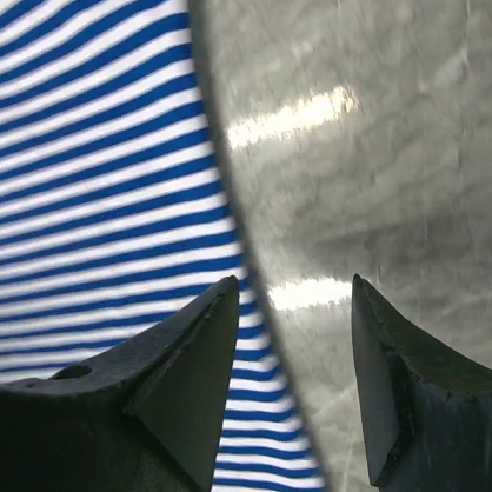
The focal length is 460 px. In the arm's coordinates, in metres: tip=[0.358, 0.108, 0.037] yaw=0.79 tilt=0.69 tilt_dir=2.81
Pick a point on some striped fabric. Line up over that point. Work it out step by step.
Striped fabric: at (79, 219)
Where the gripper would land: (319, 265)
Gap right in the picture ≈ -0.111 m
Gap up in the picture ≈ 0.010 m
Picture right, in the arm's axes = (cos(yaw), sin(yaw)) = (cos(0.79), sin(0.79)) = (0.704, 0.710)
Picture up, in the arm's axes = (-sin(yaw), cos(yaw)) = (-0.710, 0.704)
Move = gap right · picture right + gap up · picture up = -0.111 · (0.704, 0.710) + 0.010 · (-0.710, 0.704) = (-0.085, -0.072) m
Goal = tip + move = (0.358, 0.108) + (-0.085, -0.072) = (0.273, 0.036) m
Length of the move = √((-0.085)² + (-0.072)²) = 0.111 m
Lined up already (within 0.02 m)? 0.111 ≥ 0.02, so no
